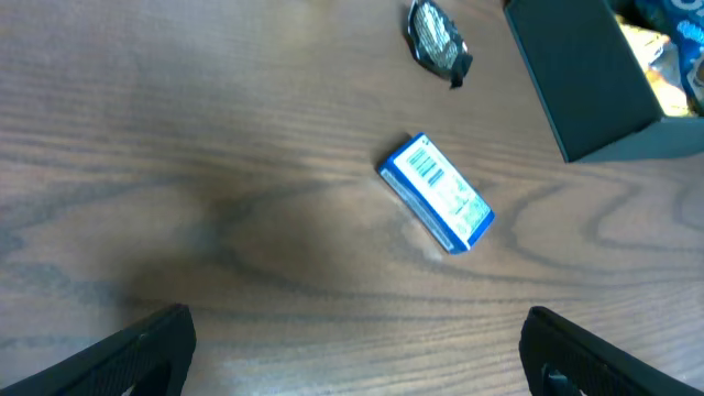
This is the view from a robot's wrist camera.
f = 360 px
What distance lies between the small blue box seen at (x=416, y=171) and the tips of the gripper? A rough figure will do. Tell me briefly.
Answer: It measures 15 centimetres.
